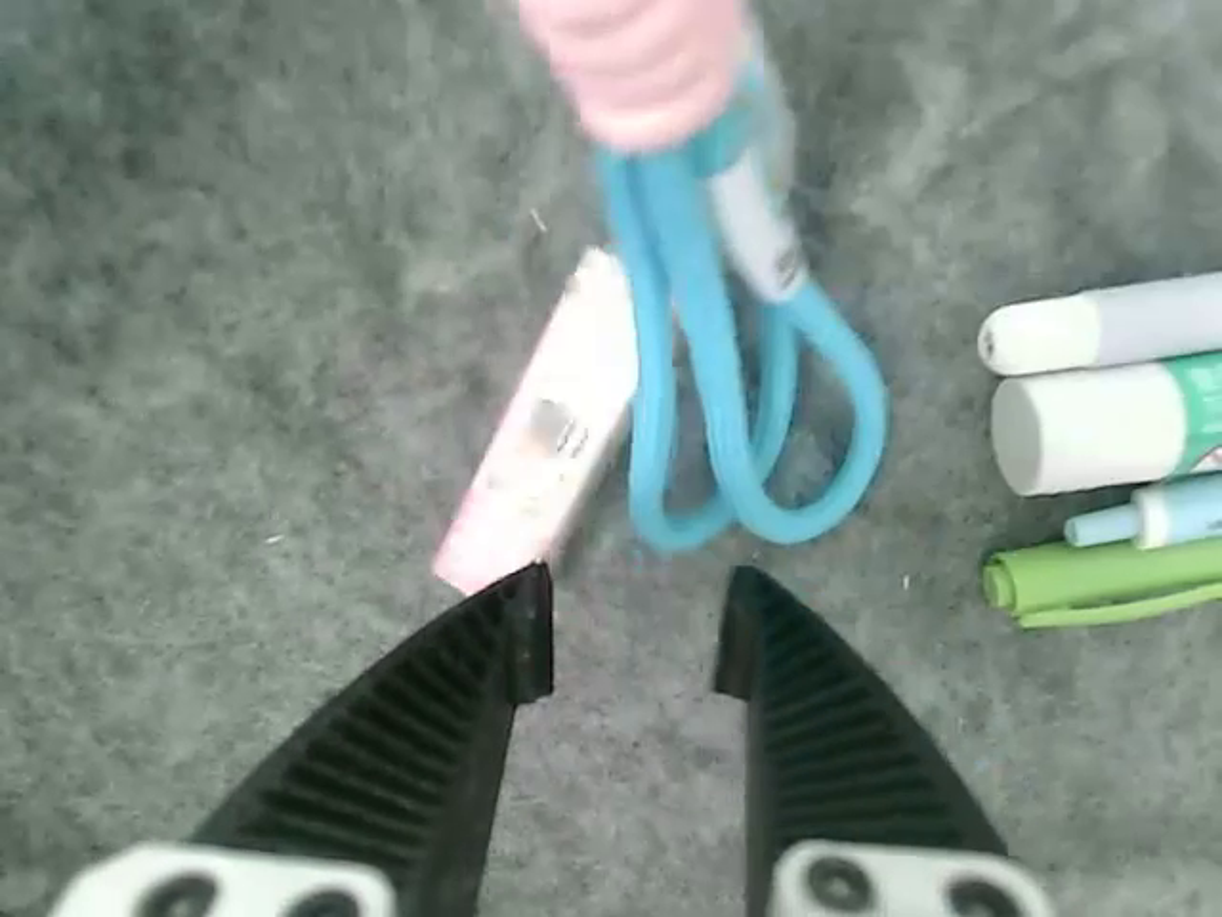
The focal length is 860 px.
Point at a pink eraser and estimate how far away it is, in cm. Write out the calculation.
Pixel: (545, 447)
Edges: (507, 408), (613, 460)
Span in the image = √((613 − 507)² + (460 − 408)²) = 118 px
Real span ≈ 2.0 cm
Depth = focal length × real span ÷ span in the image = 860 × 2.0 ÷ 118 = 14.6 cm
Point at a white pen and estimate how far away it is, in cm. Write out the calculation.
Pixel: (1106, 321)
Edges: (1096, 289), (1107, 365)
Span in the image = √((1107 − 1096)² + (365 − 289)²) = 77 px
Real span ≈ 1.2 cm
Depth = focal length × real span ÷ span in the image = 860 × 1.2 ÷ 77 = 13.4 cm
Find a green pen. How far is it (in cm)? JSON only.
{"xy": [1106, 579], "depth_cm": 14.9}
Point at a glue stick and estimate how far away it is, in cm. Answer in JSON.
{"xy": [1106, 425], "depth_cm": 13.4}
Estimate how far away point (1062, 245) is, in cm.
13.9
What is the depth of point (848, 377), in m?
0.143
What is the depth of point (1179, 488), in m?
0.146
